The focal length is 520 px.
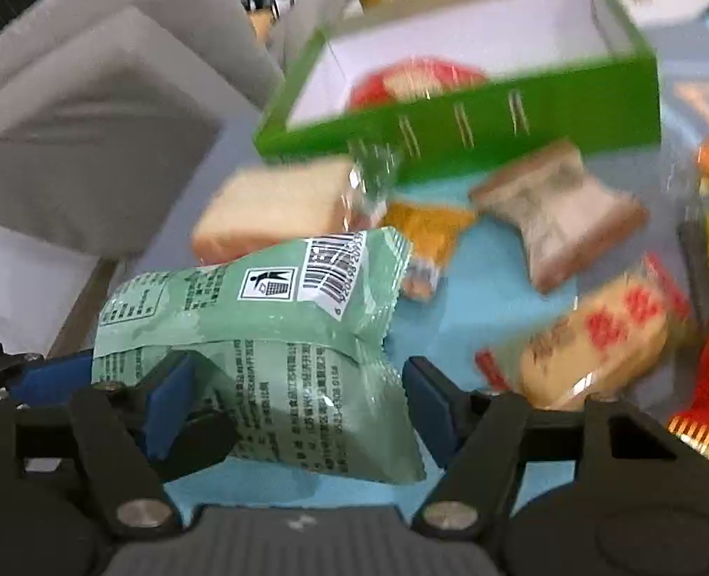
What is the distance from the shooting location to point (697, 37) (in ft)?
1.122

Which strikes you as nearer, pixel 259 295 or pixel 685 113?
pixel 259 295

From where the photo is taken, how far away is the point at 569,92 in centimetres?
27.7

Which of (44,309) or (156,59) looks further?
(44,309)

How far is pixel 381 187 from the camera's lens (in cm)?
31.9

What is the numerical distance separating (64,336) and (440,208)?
4.111 ft

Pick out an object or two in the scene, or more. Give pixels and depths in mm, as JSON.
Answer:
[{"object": "orange pack", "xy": [430, 240], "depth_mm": 301}, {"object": "bread pack", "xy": [271, 211], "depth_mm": 315}, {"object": "grey sofa", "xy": [68, 102], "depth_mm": 490}, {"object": "blue table", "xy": [489, 264], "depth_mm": 290}, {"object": "brown sandwich pack", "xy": [559, 211], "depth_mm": 263}]

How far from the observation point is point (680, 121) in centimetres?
29.5

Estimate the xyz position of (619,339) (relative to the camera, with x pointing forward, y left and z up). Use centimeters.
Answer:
(20.4, -11.4, -2.4)

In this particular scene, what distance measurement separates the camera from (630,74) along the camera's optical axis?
0.257 m

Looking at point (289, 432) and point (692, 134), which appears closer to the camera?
point (289, 432)

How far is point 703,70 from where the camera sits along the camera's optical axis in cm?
31.5

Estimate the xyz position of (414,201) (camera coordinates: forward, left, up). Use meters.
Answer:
(0.350, -0.041, 0.059)

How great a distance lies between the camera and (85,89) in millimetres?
476

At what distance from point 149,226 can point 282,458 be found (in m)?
0.806

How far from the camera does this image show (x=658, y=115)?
27.3 centimetres

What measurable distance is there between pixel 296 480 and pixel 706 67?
409 mm

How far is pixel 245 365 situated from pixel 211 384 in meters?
0.011
